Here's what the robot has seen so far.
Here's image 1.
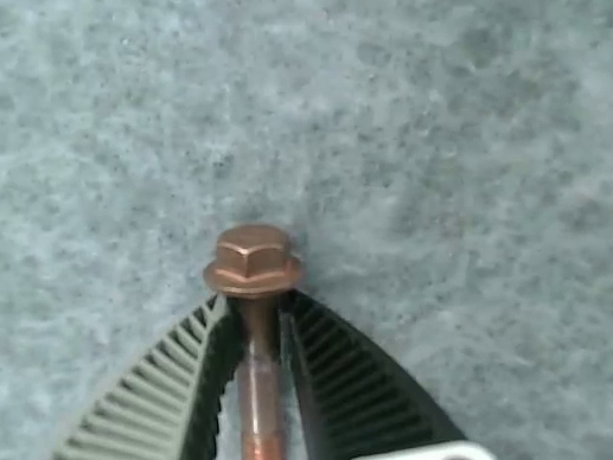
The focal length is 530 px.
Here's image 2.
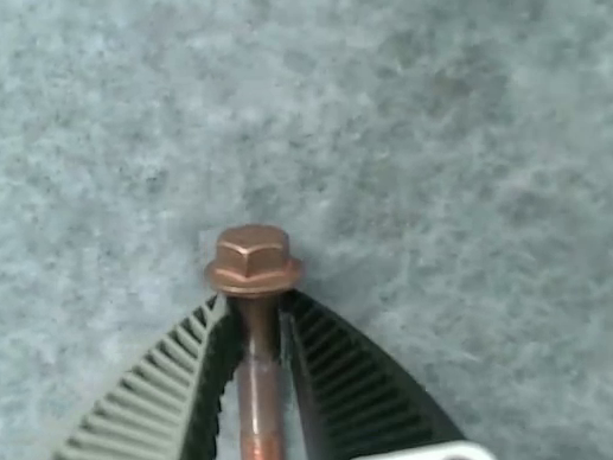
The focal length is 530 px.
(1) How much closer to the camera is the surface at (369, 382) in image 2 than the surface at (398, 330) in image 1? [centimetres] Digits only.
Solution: 3.5
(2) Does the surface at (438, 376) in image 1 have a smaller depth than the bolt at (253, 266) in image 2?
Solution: no
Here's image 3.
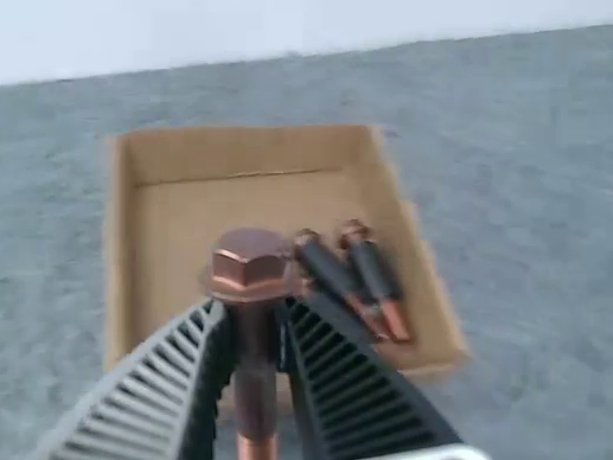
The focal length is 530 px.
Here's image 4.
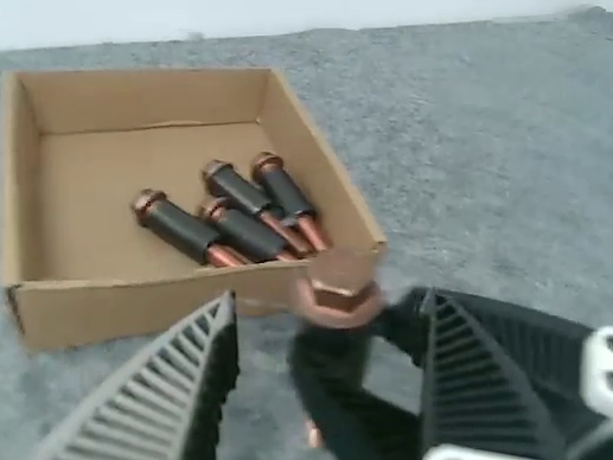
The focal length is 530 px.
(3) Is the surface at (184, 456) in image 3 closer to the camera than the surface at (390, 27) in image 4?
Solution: yes
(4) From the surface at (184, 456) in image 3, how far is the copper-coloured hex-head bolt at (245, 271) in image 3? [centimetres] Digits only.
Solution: 3.7
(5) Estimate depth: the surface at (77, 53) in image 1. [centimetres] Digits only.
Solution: 11.4
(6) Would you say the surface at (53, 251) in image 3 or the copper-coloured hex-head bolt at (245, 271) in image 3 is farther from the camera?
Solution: surface at (53, 251) in image 3
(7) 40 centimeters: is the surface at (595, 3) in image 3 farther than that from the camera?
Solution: yes
